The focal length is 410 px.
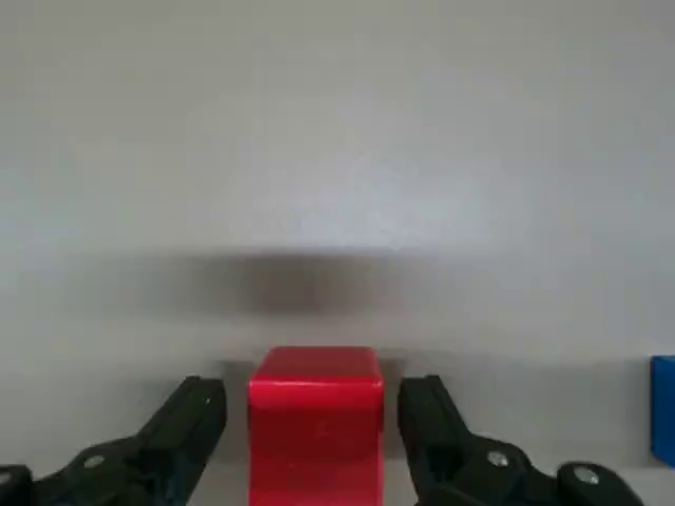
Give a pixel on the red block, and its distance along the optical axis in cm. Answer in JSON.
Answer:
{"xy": [316, 426], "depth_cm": 14.2}

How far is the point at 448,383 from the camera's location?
0.194 m

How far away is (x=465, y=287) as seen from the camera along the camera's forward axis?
0.636 ft

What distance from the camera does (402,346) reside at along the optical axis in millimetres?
194

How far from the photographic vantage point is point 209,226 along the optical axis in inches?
7.52

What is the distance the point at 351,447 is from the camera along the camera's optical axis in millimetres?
143

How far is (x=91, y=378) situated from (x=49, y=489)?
4.77 inches

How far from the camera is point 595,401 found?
0.642 feet

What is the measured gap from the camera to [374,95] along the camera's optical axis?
0.630 feet

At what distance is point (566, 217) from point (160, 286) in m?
0.196

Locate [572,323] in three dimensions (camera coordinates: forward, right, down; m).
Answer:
(0.195, 0.111, 0.032)

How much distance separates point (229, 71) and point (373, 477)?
0.183m

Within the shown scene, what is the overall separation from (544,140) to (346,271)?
0.373 feet

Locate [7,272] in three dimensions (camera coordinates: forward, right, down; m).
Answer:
(0.189, -0.156, 0.007)

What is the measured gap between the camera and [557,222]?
195 mm
